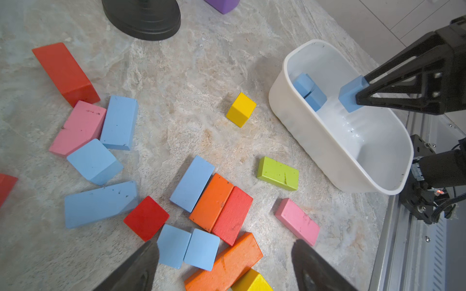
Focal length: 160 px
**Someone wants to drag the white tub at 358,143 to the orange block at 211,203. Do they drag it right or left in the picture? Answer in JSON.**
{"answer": "left"}

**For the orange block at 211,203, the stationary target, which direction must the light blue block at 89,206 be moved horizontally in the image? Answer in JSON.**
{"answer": "right"}

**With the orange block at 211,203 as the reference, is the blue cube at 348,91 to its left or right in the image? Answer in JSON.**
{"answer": "right"}

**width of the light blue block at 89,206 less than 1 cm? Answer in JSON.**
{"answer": false}

